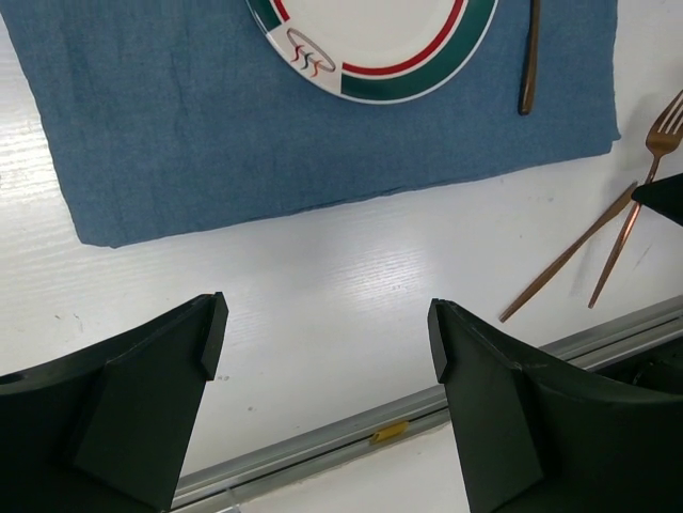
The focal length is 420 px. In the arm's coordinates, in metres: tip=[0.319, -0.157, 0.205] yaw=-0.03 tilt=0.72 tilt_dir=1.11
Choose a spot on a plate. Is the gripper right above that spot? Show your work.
Plate: at (366, 50)
Spot straight below the gripper: (251, 225)
Error right in the picture ≈ 0.089 m
Error up in the picture ≈ 0.129 m
Picture right, in the arm's axes = (cos(yaw), sin(yaw)) = (cos(-0.03), sin(-0.03)) = (1.000, -0.030)
Picture up, in the arm's axes = (-sin(yaw), cos(yaw)) = (0.030, 1.000)
Move = error right × picture right + error up × picture up = 0.089 × (1.000, -0.030) + 0.129 × (0.030, 1.000) = (0.093, 0.126) m
Target = tip + move = (0.319, -0.157) + (0.093, 0.126) = (0.412, -0.031) m
Length of the move = √(0.093² + 0.126²) = 0.157 m
Lined up (within 0.02 m)? 0.157 ≥ 0.02, so no
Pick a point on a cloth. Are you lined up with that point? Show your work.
Cloth: at (181, 127)
Spot straight below the gripper: (251, 225)
Error right in the picture ≈ -0.045 m
Error up in the picture ≈ 0.072 m
Picture right, in the arm's axes = (cos(yaw), sin(yaw)) = (cos(-0.03), sin(-0.03)) = (1.000, -0.030)
Picture up, in the arm's axes = (-sin(yaw), cos(yaw)) = (0.030, 1.000)
Move = error right × picture right + error up × picture up = -0.045 × (1.000, -0.030) + 0.072 × (0.030, 1.000) = (-0.043, 0.073) m
Target = tip + move = (0.319, -0.157) + (-0.043, 0.073) = (0.276, -0.084) m
Length of the move = √((-0.043)² + 0.073²) = 0.085 m
Lined up (within 0.02 m)? 0.085 ≥ 0.02, so no
